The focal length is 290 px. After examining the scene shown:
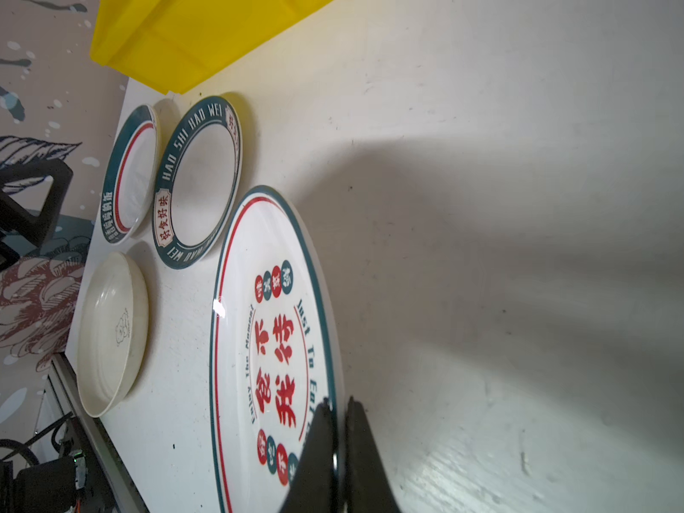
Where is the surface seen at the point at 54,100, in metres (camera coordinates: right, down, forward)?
(-0.546, -0.278, 0.535)

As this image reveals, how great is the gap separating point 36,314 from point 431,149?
793 millimetres

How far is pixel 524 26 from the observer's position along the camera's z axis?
15.3 centimetres

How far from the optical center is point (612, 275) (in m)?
0.121

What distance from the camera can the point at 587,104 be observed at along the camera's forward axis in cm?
13.3

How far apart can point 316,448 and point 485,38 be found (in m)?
0.206

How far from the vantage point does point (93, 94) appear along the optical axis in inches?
22.61

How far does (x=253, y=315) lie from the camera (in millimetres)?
191

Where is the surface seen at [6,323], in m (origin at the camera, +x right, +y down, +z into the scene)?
(-0.636, 0.119, 0.540)

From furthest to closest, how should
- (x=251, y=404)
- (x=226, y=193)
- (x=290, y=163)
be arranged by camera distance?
1. (x=226, y=193)
2. (x=290, y=163)
3. (x=251, y=404)

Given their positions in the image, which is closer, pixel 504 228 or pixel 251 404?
pixel 504 228

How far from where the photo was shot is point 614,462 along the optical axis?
11.5cm

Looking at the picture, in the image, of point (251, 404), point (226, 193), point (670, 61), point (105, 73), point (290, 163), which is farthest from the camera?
point (105, 73)

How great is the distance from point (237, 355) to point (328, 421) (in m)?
0.145

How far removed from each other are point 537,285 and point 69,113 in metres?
0.800

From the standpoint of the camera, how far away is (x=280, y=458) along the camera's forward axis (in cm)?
15.8

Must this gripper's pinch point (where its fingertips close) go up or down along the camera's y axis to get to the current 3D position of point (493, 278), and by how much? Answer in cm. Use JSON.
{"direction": "up", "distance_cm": 3.9}

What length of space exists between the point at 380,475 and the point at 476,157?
0.149 metres

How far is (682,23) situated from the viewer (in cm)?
11.8

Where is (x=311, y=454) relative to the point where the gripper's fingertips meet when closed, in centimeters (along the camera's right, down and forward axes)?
(-0.6, -0.4, -2.4)

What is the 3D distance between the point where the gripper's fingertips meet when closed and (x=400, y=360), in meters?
0.084

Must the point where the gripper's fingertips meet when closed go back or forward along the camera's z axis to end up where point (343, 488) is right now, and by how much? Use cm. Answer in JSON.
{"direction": "back", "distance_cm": 2.2}

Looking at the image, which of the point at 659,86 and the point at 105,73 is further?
the point at 105,73

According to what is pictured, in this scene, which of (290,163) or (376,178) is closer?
(376,178)

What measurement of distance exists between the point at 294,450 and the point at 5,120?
736mm

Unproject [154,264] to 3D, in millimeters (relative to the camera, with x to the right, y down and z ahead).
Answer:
(-248, 9, 378)

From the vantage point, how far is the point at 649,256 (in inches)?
4.55
